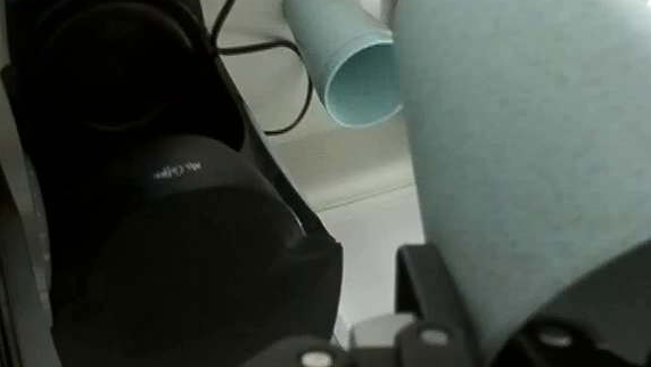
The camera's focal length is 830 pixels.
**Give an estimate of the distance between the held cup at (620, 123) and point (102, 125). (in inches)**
They're about 25.6 inches apart.

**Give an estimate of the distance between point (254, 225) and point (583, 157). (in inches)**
They're about 16.8 inches apart.

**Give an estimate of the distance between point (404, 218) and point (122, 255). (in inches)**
They're about 16.8 inches apart.

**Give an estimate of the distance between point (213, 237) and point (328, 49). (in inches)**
They're about 10.0 inches apart.

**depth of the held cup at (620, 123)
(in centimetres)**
That's 13.3 centimetres.

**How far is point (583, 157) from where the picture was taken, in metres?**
Around 0.131 metres.

